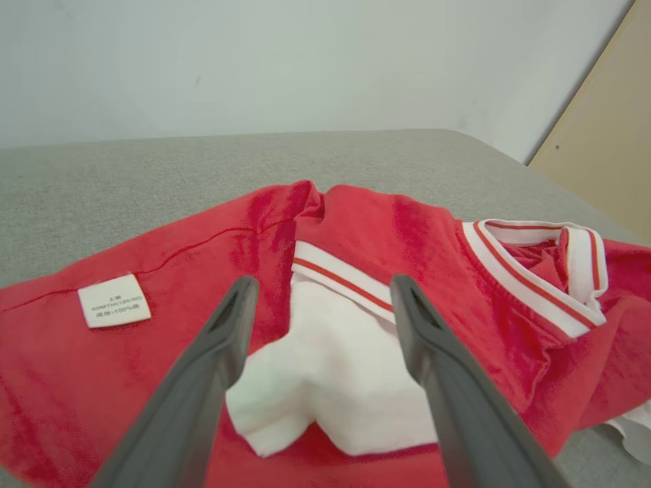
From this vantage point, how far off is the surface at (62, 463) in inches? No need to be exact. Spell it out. four inches
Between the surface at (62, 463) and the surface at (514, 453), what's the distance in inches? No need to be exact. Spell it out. six inches
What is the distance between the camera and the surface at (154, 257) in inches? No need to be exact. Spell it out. seven inches
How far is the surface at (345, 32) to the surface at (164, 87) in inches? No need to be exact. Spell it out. thirteen inches
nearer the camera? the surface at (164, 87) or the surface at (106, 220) the surface at (106, 220)
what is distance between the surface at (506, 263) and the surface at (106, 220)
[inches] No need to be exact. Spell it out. nine inches
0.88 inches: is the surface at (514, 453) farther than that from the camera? yes
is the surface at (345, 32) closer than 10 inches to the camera no
